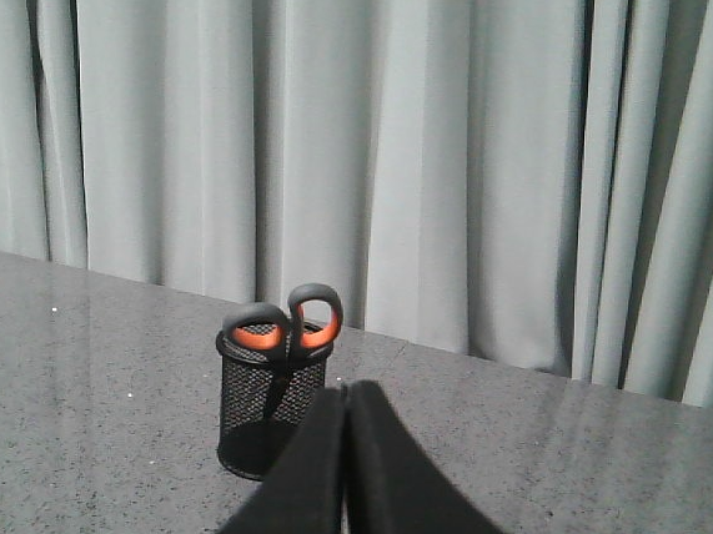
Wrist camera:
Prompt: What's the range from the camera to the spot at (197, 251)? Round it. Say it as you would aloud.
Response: eighty-three centimetres

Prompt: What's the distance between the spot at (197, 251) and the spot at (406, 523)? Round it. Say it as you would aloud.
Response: eighty centimetres

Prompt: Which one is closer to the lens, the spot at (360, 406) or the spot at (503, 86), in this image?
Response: the spot at (360, 406)

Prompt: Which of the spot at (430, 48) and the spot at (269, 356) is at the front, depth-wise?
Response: the spot at (269, 356)

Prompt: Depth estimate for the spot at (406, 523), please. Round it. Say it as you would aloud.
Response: seven centimetres

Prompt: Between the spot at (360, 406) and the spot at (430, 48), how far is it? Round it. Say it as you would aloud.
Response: sixty-one centimetres

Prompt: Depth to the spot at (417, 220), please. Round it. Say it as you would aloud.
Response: seventy centimetres

